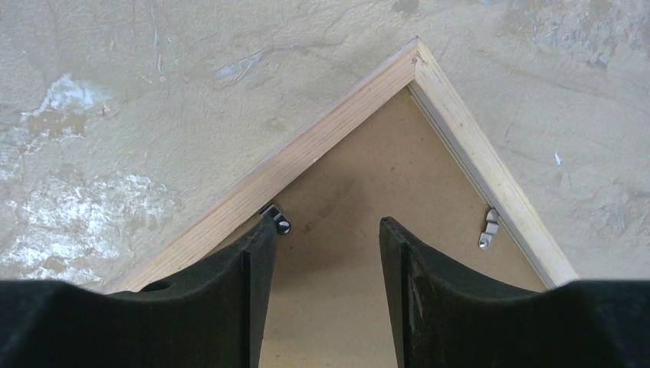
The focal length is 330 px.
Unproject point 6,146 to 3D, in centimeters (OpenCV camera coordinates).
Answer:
(-13.3, -1.8, 13.5)

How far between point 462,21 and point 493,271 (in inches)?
5.56

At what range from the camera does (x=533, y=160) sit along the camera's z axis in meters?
0.20

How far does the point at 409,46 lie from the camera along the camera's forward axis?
15.4cm

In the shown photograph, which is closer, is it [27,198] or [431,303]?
[431,303]

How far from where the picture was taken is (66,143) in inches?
5.50

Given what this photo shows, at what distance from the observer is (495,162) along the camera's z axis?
0.17 meters

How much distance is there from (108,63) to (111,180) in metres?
0.05

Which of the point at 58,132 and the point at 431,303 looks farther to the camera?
the point at 58,132

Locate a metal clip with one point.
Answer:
(279, 221)

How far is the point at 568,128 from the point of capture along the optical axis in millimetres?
205

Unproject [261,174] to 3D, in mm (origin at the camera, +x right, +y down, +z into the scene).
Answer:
(-30, -7, 142)

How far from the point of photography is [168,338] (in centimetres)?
5.4

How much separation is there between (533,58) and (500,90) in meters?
0.03

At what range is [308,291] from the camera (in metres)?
0.17

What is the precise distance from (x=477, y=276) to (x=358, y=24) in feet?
0.45

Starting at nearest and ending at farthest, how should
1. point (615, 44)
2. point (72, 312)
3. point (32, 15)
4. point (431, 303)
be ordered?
point (72, 312), point (431, 303), point (32, 15), point (615, 44)

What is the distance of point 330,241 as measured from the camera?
0.542 ft
